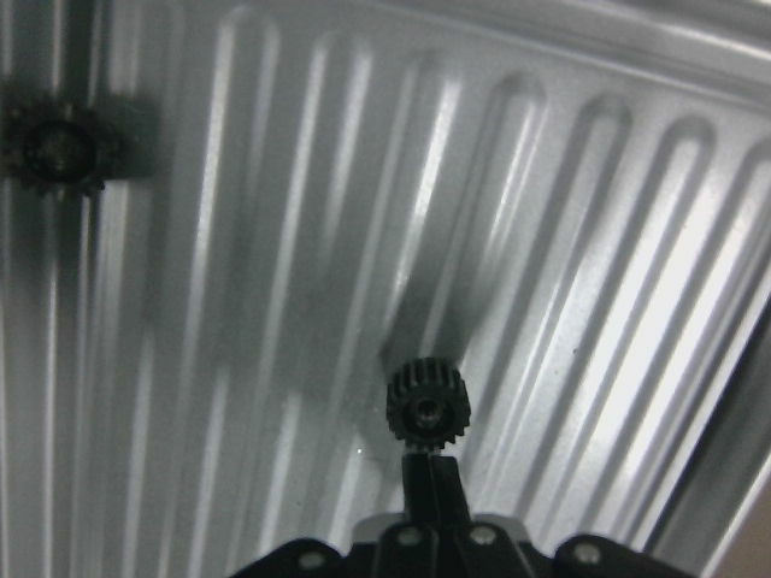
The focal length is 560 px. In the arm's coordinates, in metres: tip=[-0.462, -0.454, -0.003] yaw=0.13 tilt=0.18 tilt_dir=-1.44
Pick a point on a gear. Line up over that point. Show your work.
Gear: at (425, 408)
Spot straight below the gripper: (428, 483)
Error right in the picture ≈ -0.001 m
Error up in the picture ≈ 0.028 m
Picture right, in the arm's axes = (cos(yaw), sin(yaw)) = (cos(0.13), sin(0.13)) = (0.992, 0.130)
Picture up, in the arm's axes = (-sin(yaw), cos(yaw)) = (-0.130, 0.992)
Move = error right × picture right + error up × picture up = -0.001 × (0.992, 0.130) + 0.028 × (-0.130, 0.992) = (-0.005, 0.028) m
Goal = tip + move = (-0.462, -0.454) + (-0.005, 0.028) = (-0.467, -0.426) m
Length of the move = √((-0.005)² + 0.028²) = 0.028 m
Lined up to begin with (within 0.02 m)? 0.028 ≥ 0.02, so no
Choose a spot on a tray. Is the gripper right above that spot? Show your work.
Tray: at (580, 240)
Spot straight below the gripper: (428, 483)
Error right in the picture ≈ 0.037 m
Error up in the picture ≈ 0.072 m
Picture right, in the arm's axes = (cos(yaw), sin(yaw)) = (cos(0.13), sin(0.13)) = (0.992, 0.130)
Picture up, in the arm's axes = (-sin(yaw), cos(yaw)) = (-0.130, 0.992)
Move = error right × picture right + error up × picture up = 0.037 × (0.992, 0.130) + 0.072 × (-0.130, 0.992) = (0.027, 0.076) m
Goal = tip + move = (-0.462, -0.454) + (0.027, 0.076) = (-0.435, -0.378) m
Length of the move = √(0.027² + 0.076²) = 0.081 m
Lined up (within 0.02 m)? 0.081 ≥ 0.02, so no
